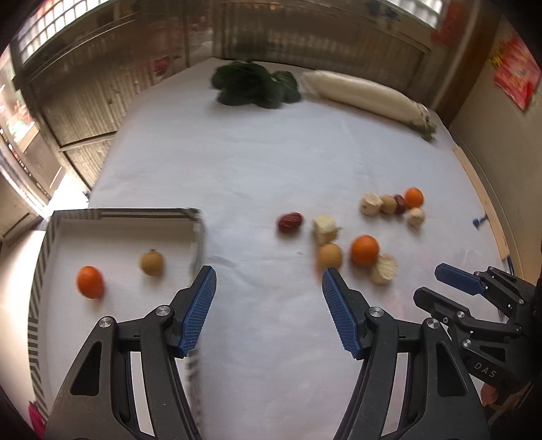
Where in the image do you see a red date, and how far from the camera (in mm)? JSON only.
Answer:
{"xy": [290, 222], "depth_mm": 209}

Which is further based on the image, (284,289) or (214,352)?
(284,289)

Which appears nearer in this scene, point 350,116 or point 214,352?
point 214,352

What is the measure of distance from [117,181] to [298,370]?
0.32m

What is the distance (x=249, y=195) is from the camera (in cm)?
23.8

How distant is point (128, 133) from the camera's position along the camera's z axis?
0.29 metres

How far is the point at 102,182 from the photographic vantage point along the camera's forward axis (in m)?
0.23

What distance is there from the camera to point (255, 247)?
0.680ft

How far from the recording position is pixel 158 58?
39.4cm

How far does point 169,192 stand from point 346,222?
0.698 feet

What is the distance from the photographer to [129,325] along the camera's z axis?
67 mm

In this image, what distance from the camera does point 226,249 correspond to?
0.667ft

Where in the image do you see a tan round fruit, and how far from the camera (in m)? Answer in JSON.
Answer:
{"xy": [152, 262], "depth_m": 0.168}

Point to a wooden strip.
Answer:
(483, 199)

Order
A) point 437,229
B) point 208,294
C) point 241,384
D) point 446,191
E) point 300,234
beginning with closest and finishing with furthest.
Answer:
point 208,294
point 241,384
point 300,234
point 437,229
point 446,191

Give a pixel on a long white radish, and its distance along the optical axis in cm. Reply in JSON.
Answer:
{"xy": [366, 92], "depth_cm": 33.1}

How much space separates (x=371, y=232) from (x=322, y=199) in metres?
0.07

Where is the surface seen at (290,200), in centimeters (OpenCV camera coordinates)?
(2.6, -2.4, 24.0)

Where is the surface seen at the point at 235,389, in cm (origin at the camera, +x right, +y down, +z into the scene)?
(-2.8, 14.7, 13.7)

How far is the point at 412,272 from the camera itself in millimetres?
205

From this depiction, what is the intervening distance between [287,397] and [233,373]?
0.05m
